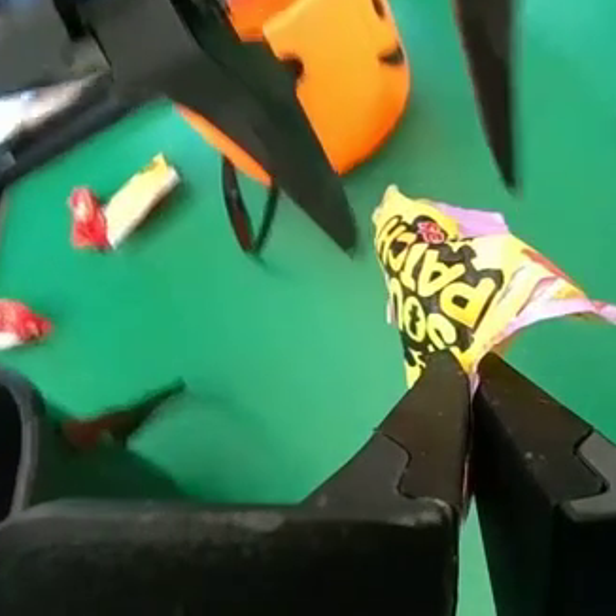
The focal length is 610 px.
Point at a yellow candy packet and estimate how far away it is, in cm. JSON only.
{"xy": [479, 286], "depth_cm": 11.3}
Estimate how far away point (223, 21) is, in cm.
16.8
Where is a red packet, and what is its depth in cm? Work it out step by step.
Location: (2, 324)
Edge pixels: (3, 299), (3, 348)
Span in pixels = 348 − 299 = 49 px
Actual span ≈ 4.1 cm
Distance = focal length × actual span / span in pixels = 610 × 4.1 / 49 = 51.0 cm
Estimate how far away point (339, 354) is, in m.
0.369
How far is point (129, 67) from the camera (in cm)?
15.0
